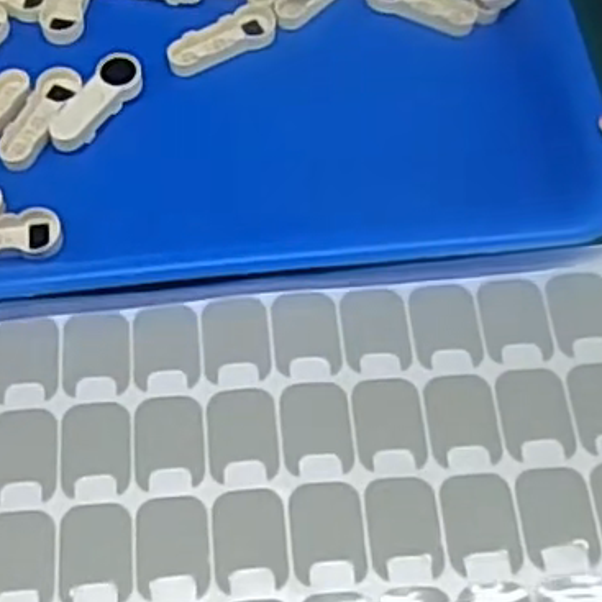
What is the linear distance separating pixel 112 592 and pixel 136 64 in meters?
0.216

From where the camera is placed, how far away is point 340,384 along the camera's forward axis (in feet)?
1.216

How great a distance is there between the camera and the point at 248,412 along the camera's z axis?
365 mm

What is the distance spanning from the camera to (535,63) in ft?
1.408

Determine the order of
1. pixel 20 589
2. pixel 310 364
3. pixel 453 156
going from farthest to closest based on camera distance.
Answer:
pixel 453 156 → pixel 310 364 → pixel 20 589

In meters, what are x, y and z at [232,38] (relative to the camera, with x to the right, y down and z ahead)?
(-0.030, -0.116, 0.438)

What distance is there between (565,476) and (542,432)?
0.67 inches

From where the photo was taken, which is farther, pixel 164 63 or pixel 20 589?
pixel 164 63

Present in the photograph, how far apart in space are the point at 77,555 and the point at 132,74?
0.653 ft

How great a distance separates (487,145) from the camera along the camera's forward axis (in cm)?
42.2

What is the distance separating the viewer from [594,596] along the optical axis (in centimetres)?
34.4

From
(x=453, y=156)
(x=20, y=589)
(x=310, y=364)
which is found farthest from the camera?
(x=453, y=156)

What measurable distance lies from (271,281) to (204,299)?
29 millimetres

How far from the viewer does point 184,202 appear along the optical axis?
416mm

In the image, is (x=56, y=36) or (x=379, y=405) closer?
(x=379, y=405)

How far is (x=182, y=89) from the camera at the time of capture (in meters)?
0.431

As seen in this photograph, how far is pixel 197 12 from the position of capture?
0.445 metres

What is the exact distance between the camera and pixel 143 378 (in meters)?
0.370

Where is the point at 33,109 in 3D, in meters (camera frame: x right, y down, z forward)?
(-0.114, -0.082, 0.418)

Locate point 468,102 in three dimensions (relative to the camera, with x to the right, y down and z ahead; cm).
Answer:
(7.2, -8.5, 43.4)

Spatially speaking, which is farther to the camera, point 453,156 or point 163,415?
point 453,156

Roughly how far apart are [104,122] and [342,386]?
15.3 centimetres

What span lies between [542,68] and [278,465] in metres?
0.203
